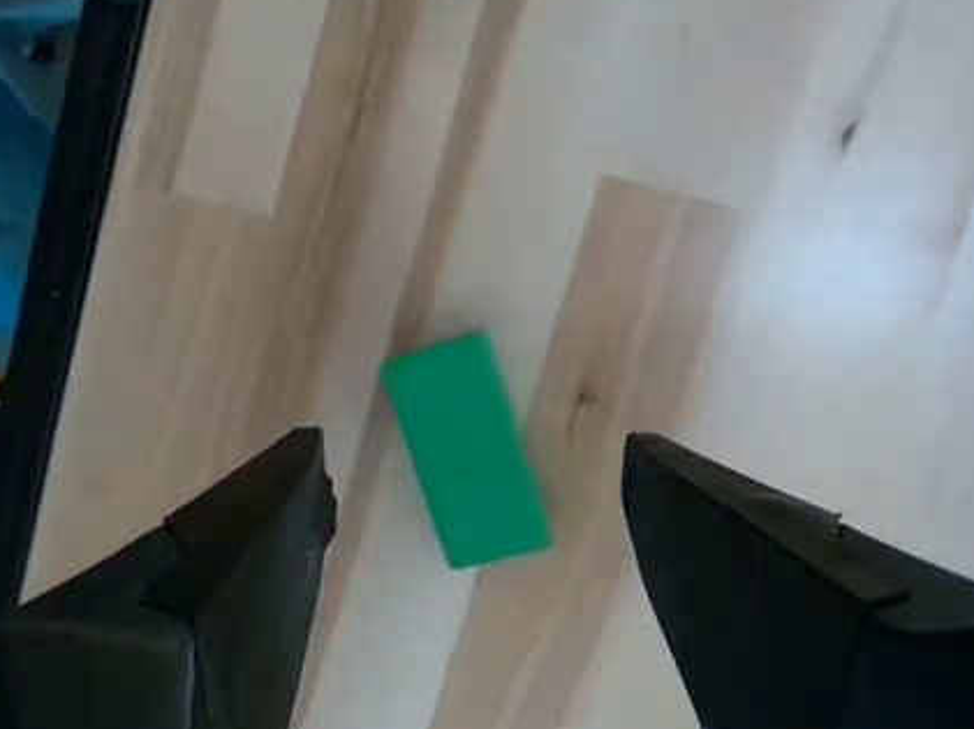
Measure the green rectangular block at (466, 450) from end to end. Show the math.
Actual span: about 6.0 cm
Endpoints: (430, 345), (505, 559)
Span in the image = sqrt((505 - 430)^2 + (559 - 345)^2) = 227 px
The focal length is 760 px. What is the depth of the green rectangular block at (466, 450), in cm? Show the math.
Depth = focal length * actual span / span in the image = 760 * 6.0 / 227 = 20.1 cm
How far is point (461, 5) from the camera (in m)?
0.206
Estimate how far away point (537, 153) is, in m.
0.205
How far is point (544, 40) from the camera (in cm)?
20.2
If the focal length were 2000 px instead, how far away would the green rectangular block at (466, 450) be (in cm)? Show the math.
Depth = focal length * actual span / span in the image = 2000 * 6.0 / 227 = 52.9 cm
